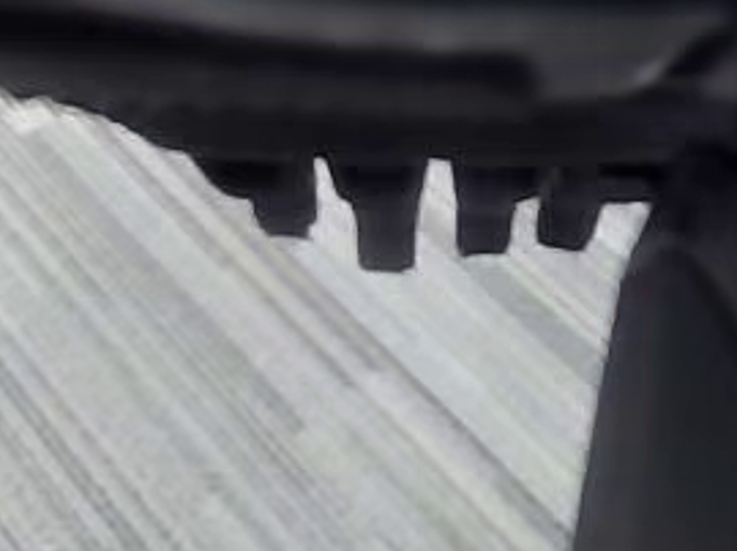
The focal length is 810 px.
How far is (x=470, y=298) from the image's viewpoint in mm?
656

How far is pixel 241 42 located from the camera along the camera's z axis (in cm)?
4.4

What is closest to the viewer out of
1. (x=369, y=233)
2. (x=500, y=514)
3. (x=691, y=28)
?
(x=691, y=28)

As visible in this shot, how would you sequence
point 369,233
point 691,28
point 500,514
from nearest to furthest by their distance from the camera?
point 691,28 → point 369,233 → point 500,514

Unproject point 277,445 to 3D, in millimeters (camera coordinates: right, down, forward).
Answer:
(-64, 124, 592)

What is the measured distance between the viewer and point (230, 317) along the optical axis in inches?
25.44

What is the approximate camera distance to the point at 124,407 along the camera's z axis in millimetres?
608

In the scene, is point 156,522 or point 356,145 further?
point 156,522

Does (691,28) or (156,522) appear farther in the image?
(156,522)

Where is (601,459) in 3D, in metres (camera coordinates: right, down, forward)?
(0.017, 0.014, 0.059)

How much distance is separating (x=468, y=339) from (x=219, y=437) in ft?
0.657

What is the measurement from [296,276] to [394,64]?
625 mm

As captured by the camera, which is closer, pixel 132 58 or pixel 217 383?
pixel 132 58

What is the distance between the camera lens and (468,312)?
0.650m

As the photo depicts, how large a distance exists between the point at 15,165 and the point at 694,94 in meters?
0.748

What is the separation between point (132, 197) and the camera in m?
0.706

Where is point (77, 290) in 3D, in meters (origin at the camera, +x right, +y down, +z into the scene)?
(-0.222, 0.014, 0.660)

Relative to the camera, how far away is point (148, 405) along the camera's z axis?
23.98 inches

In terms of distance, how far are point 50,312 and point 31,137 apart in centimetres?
17.5

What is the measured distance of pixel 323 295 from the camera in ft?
2.155

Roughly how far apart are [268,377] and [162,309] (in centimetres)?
10.3

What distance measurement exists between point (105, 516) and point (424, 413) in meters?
0.229

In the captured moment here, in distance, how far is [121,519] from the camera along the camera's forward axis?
1.857 feet
